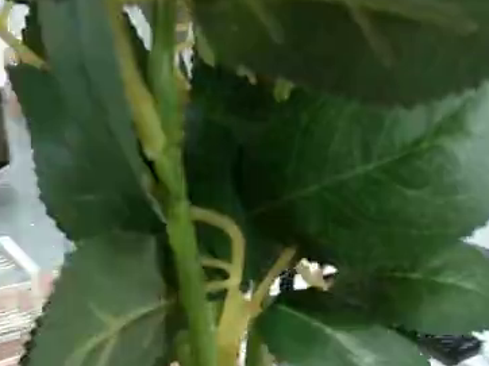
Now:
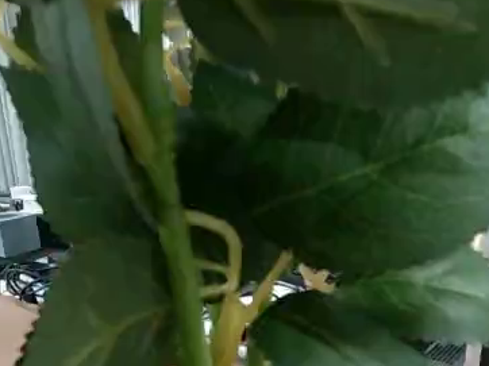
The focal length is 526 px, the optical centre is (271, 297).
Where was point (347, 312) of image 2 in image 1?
moved
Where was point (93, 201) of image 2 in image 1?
moved
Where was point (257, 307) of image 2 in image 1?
moved
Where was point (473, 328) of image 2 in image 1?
moved
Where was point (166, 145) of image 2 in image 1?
moved
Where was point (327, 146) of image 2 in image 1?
moved
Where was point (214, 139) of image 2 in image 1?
moved
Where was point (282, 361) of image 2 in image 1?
moved
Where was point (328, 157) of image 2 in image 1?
moved
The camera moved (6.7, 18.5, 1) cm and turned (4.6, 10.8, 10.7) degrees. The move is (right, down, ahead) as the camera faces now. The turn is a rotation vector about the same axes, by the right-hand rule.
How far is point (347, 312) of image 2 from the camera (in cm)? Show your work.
Match in image 1: it moved, so can't triangulate
Depth ≈ 10.6 cm
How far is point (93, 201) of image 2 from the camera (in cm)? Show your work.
Match in image 1: it moved, so can't triangulate
Depth ≈ 8.9 cm
